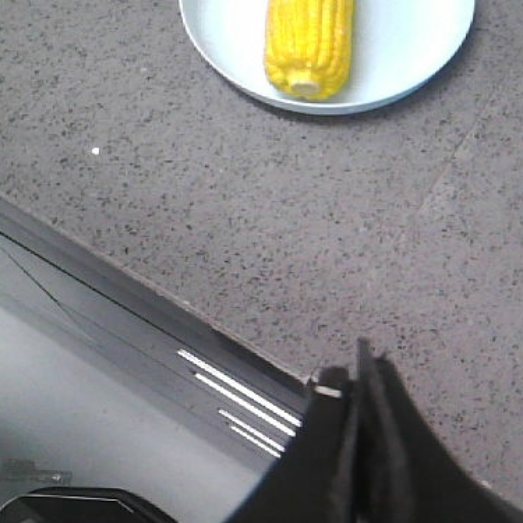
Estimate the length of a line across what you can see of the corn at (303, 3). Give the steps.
Real span ≈ 4.8 cm
Opposite edges: (270, 2), (353, 6)
Span in the image = √((353 - 270)² + (6 - 2)²) = 83 px
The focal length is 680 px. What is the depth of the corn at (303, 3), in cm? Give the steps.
Depth = focal length · real span / span in the image = 680 · 4.8 / 83 = 39.3 cm
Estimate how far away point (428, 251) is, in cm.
37.2
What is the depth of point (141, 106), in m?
0.41
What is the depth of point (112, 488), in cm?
110.9
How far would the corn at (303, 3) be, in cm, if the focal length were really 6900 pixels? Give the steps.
Depth = focal length · real span / span in the image = 6900 · 4.8 / 83 = 399.0 cm
